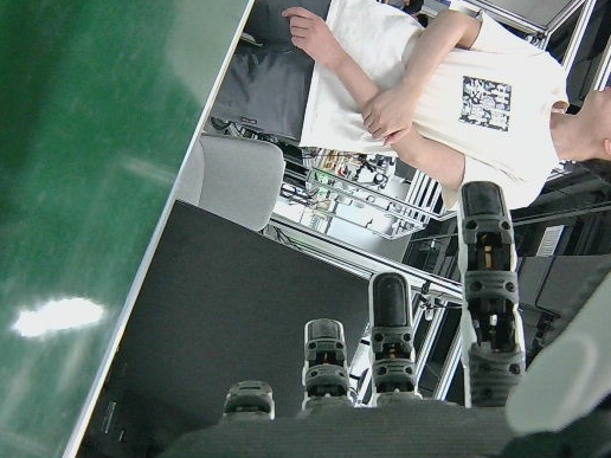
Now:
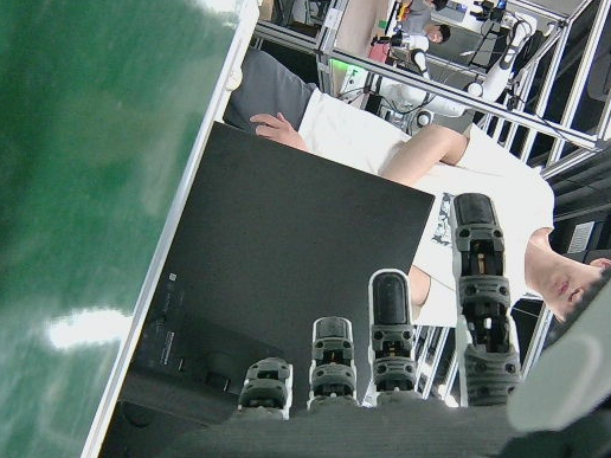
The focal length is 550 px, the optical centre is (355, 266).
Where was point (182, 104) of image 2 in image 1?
[71, 383]
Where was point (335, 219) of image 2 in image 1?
[282, 303]
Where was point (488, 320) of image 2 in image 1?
moved
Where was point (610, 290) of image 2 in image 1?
on the gripper
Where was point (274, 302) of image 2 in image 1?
[217, 380]
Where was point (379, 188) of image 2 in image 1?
[327, 275]
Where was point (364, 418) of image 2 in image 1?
on the gripper
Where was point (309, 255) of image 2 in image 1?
[255, 336]
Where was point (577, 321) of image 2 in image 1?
on the gripper
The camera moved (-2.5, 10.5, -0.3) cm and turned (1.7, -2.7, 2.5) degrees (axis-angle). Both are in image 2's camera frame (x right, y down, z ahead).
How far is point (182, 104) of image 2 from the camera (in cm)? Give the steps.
Same point in image 1: (71, 383)
Lens distortion: small
With the camera's turn undone = (71, 383) rotated by (-1.7, 2.7, -2.5) degrees = (107, 409)
Parallax in y = 409 - 104 = 305 px
Pixels from centre = 409 - 266 = 143 px
Depth = (focal length * move down - pixels from centre * move ahead) / parallax = (550 * 10.5 - 143 * (-0.3)) / 305 = (5775 - (-42.9)) / 305 = 5817.9 / 305 = 19.1 cm
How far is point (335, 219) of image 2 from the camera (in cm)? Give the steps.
Same point in image 1: (282, 303)
Lens distortion: small
With the camera's turn undone = (282, 303) rotated by (-1.7, 2.7, -2.5) degrees = (310, 322)
Parallax in y = 322 - 219 = 103 px
Pixels from centre = 322 - 266 = 56 px
Depth = (focal length * move down - pixels from centre * move ahead) / parallax = (550 * 10.5 - 56 * (-0.3)) / 103 = (5775 - (-16.8)) / 103 = 5791.8 / 103 = 56.2 cm
